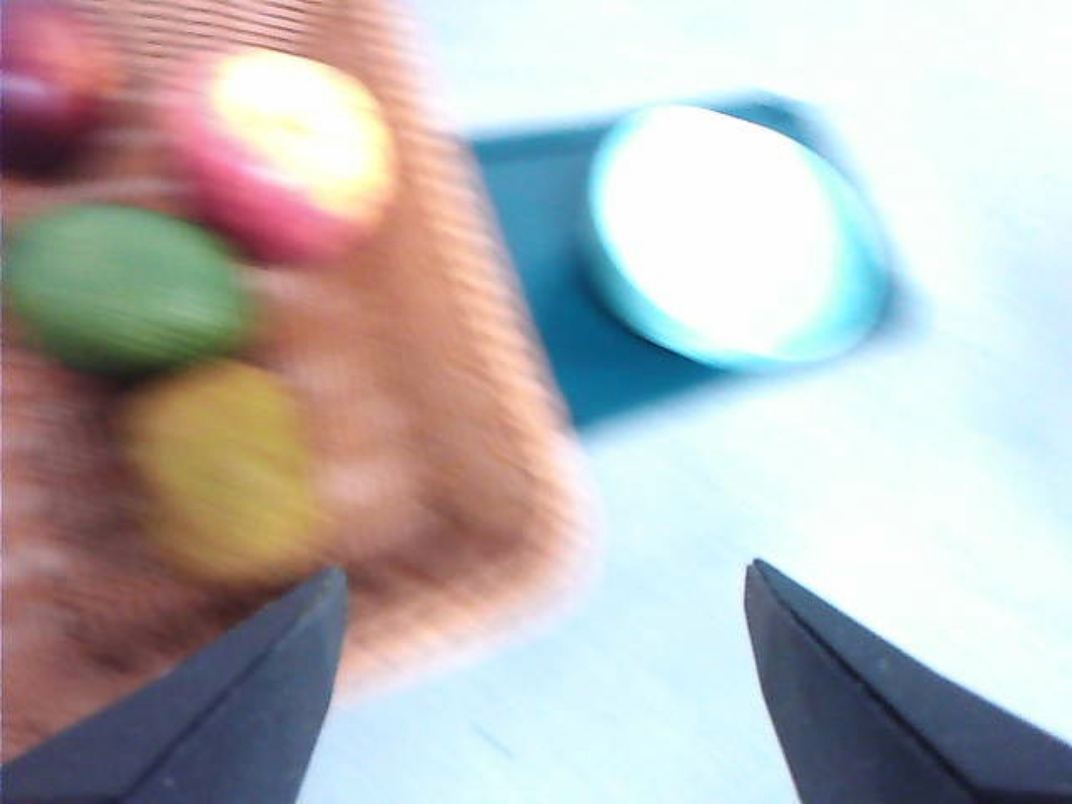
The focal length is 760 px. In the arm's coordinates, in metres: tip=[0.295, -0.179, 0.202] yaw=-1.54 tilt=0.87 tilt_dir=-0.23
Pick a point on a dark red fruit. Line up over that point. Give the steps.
Dark red fruit: at (44, 82)
Spot straight below the gripper: (408, 705)
Gap right in the image ≈ -0.143 m
Gap up in the image ≈ 0.177 m
Image right, in the arm's axes = (cos(yaw), sin(yaw)) = (cos(-1.54), sin(-1.54)) = (0.031, -1.000)
Image up, in the arm's axes = (-sin(yaw), cos(yaw)) = (1.000, 0.031)
Move = gap right × image right + gap up × image up = -0.143 × (0.031, -1.000) + 0.177 × (1.000, 0.031) = (0.173, 0.148) m
Target = tip + move = (0.295, -0.179) + (0.173, 0.148) = (0.468, -0.031) m
Distance to move = √(0.173² + 0.148²) = 0.228 m
Lined up before the move (within 0.02 m)? 0.228 ≥ 0.02, so no
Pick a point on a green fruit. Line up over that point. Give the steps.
Green fruit: at (124, 287)
Spot straight below the gripper: (408, 705)
Gap right in the image ≈ -0.105 m
Gap up in the image ≈ 0.111 m
Image right, in the arm's axes = (cos(yaw), sin(yaw)) = (cos(-1.54), sin(-1.54)) = (0.031, -1.000)
Image up, in the arm's axes = (-sin(yaw), cos(yaw)) = (1.000, 0.031)
Move = gap right × image right + gap up × image up = -0.105 × (0.031, -1.000) + 0.111 × (1.000, 0.031) = (0.108, 0.108) m
Target = tip + move = (0.295, -0.179) + (0.108, 0.108) = (0.403, -0.071) m
Distance to move = √(0.108² + 0.108²) = 0.153 m
Lined up before the move (within 0.02 m)? 0.153 ≥ 0.02, so no
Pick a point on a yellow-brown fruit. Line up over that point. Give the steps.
Yellow-brown fruit: at (226, 471)
Spot straight below the gripper: (408, 705)
Gap right in the image ≈ -0.067 m
Gap up in the image ≈ 0.058 m
Image right, in the arm's axes = (cos(yaw), sin(yaw)) = (cos(-1.54), sin(-1.54)) = (0.031, -1.000)
Image up, in the arm's axes = (-sin(yaw), cos(yaw)) = (1.000, 0.031)
Move = gap right × image right + gap up × image up = -0.067 × (0.031, -1.000) + 0.058 × (1.000, 0.031) = (0.056, 0.069) m
Target = tip + move = (0.295, -0.179) + (0.056, 0.069) = (0.351, -0.110) m
Distance to move = √(0.056² + 0.069²) = 0.089 m
Lined up before the move (within 0.02 m)? 0.089 ≥ 0.02, so no
